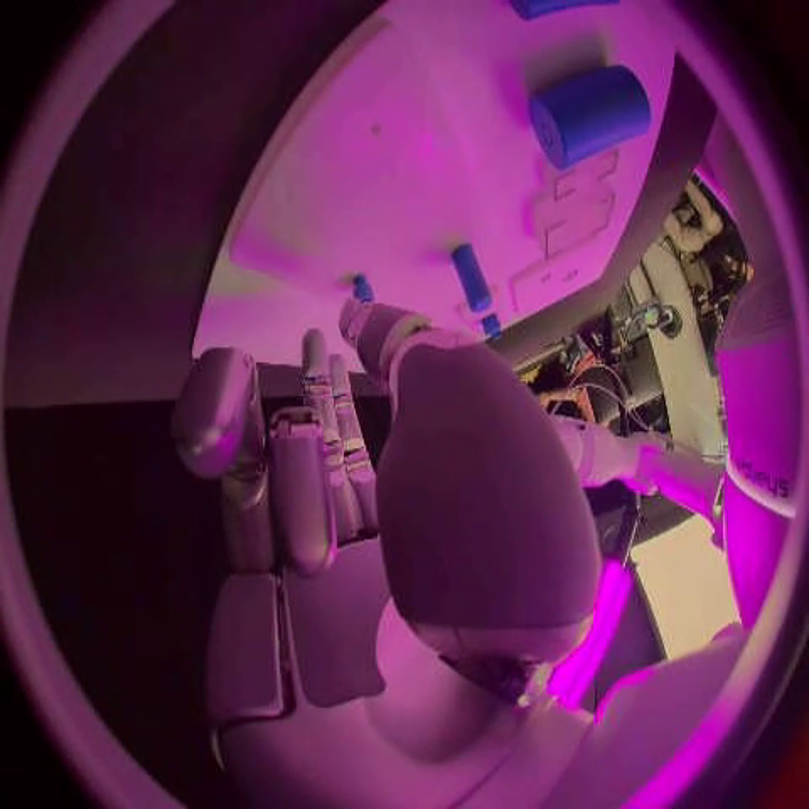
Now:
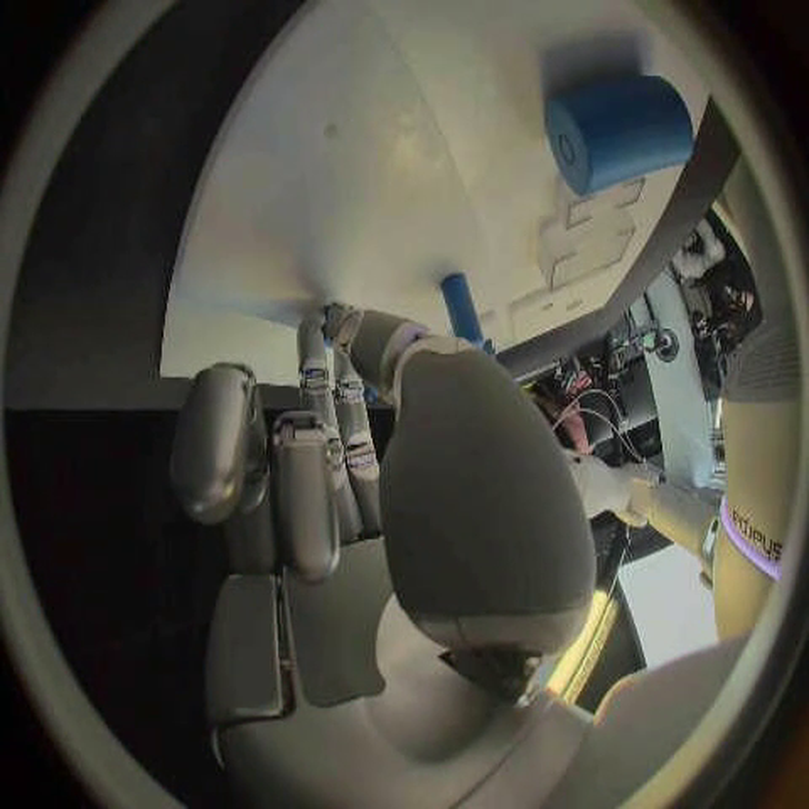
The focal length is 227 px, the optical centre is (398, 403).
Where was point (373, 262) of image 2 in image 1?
[394, 237]
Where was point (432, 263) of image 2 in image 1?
[443, 237]
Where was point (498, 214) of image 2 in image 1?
[496, 192]
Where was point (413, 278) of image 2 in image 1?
[427, 253]
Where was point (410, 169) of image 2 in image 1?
[425, 157]
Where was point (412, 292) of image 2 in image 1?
[425, 266]
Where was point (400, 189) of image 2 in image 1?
[417, 174]
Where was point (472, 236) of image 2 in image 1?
[476, 213]
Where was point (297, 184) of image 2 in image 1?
[338, 169]
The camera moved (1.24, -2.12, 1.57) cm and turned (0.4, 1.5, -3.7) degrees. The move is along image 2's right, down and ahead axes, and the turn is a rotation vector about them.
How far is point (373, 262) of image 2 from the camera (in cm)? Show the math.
Match in image 1: (394, 237)
Lens distortion: too large to triangulate
Depth ≈ 11.0 cm
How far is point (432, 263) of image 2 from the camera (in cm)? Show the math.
Match in image 1: (443, 237)
Lens distortion: too large to triangulate
Depth ≈ 12.4 cm
